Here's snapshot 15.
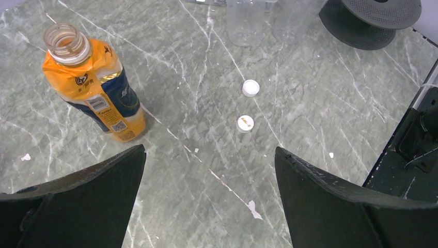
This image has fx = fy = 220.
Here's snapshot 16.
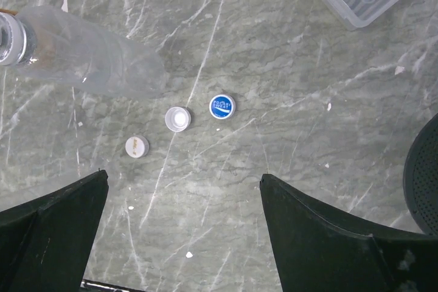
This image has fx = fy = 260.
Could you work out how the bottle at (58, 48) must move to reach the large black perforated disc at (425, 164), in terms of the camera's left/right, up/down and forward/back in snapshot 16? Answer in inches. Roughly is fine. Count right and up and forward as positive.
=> (+13, -3, +4)
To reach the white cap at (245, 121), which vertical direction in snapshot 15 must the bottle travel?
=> down
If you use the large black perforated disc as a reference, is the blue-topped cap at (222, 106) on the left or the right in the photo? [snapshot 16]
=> left
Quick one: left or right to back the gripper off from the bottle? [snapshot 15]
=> right
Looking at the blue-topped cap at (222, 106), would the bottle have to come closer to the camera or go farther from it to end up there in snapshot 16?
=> farther
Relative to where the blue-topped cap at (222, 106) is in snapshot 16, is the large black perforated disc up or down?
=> down
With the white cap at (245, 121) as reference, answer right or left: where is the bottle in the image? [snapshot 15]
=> left
